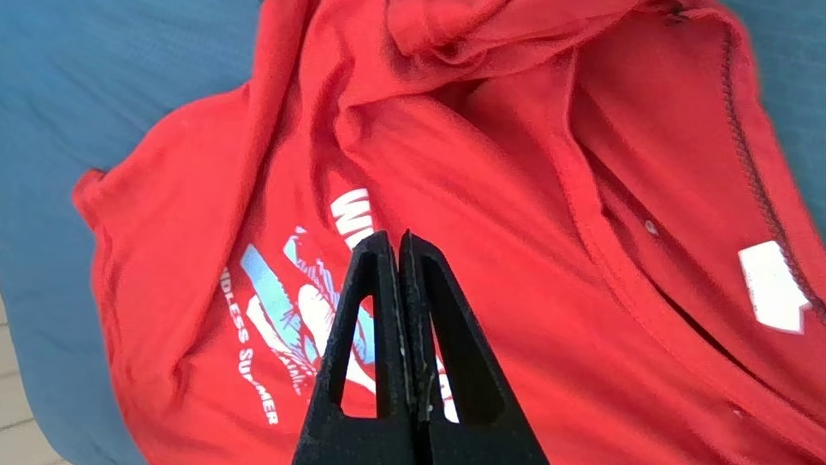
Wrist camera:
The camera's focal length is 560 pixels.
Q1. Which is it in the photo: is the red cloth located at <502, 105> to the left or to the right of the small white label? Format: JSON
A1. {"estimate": "left"}

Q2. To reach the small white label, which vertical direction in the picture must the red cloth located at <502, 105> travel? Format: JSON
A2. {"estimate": "down"}

